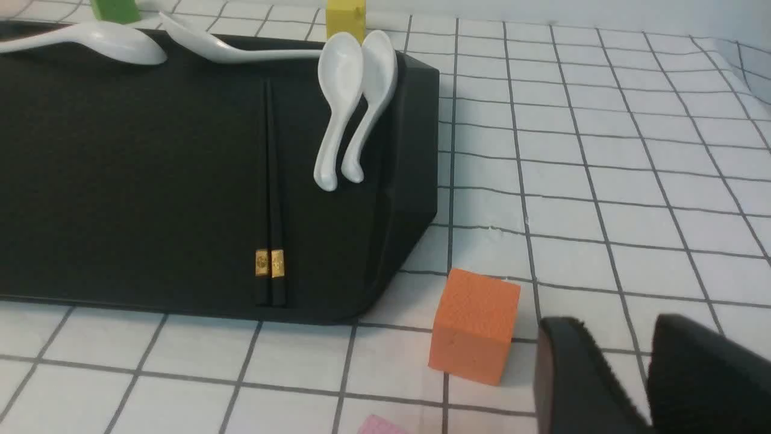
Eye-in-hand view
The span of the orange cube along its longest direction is 2 inches.
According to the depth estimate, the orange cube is 9 inches from the camera.
